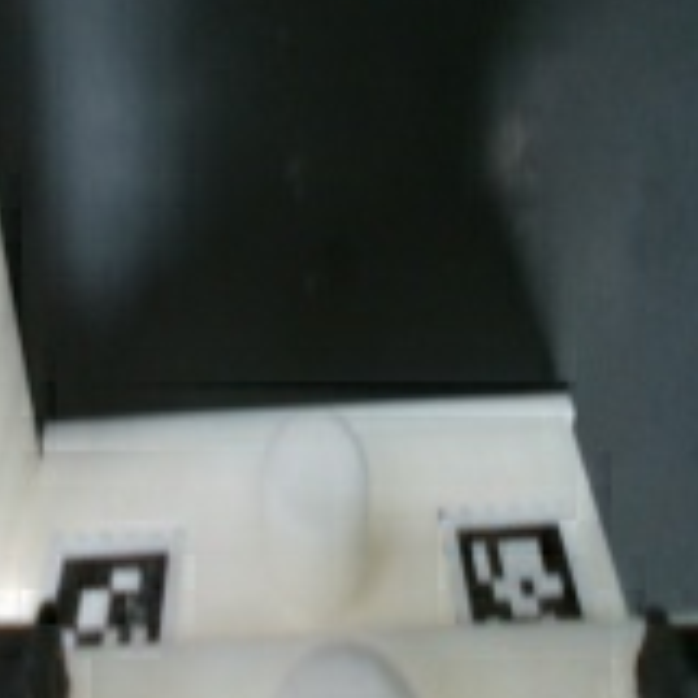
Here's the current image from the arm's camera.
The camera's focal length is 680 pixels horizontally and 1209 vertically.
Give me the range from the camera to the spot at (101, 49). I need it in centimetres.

11.6 centimetres

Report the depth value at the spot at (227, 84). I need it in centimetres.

12.0 centimetres

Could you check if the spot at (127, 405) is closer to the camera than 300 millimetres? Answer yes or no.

Yes

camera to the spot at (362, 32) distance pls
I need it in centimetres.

11.9 centimetres

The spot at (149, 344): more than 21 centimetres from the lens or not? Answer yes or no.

No

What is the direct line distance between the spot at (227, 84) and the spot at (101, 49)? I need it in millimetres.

22 millimetres

